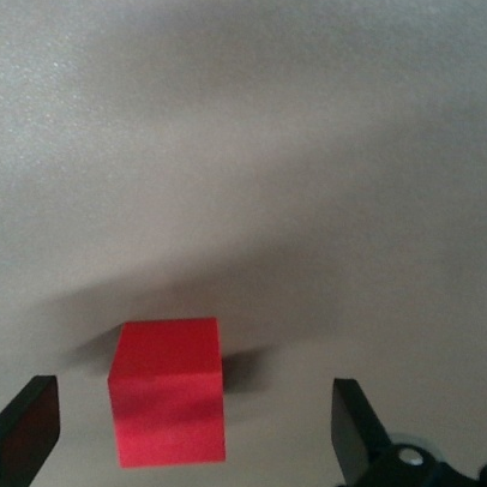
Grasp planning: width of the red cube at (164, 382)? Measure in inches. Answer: About 1.3 inches.
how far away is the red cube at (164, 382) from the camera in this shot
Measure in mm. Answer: About 138 millimeters.
